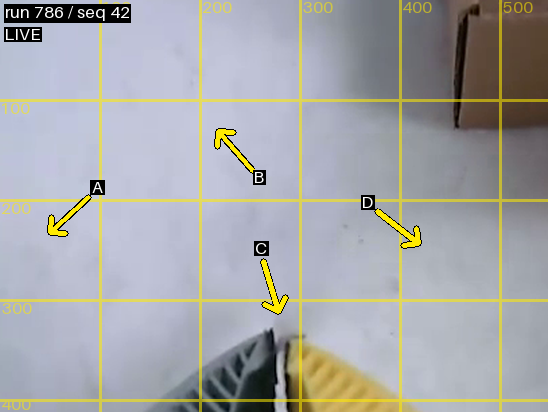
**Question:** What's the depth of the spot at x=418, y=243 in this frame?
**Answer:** 19 cm

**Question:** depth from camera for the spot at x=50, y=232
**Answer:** 23 cm

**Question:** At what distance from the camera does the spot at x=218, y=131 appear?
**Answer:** 23 cm

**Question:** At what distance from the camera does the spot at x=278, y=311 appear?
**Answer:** 19 cm

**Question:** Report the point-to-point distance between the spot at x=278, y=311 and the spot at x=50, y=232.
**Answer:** 9 cm

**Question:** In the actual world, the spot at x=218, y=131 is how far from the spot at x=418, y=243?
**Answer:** 9 cm

